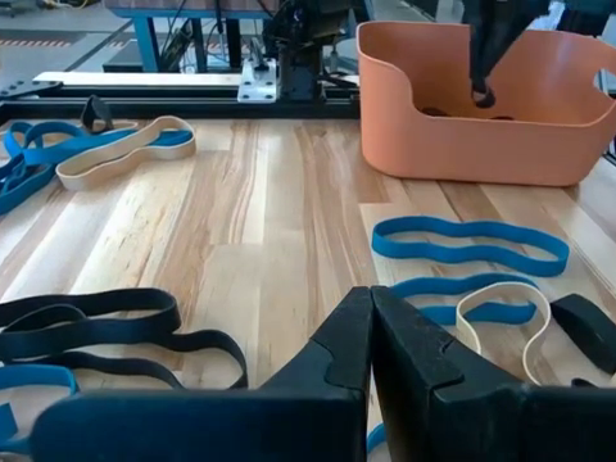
- what is distance of the surface at x=152, y=342 to the camera
- 254 mm
- Work out whether the surface at x=220, y=348 or the surface at x=76, y=103 is the more distant one.
- The surface at x=76, y=103
- What's the z-distance of the surface at x=540, y=375 from the camera?
- 243 mm
- distance from camera to the surface at x=9, y=44?
- 3948 mm
- what is distance of the surface at x=471, y=40 to the camera
- 387 mm
- How far is the surface at x=14, y=46 from where the picture was taken?
- 3917 mm
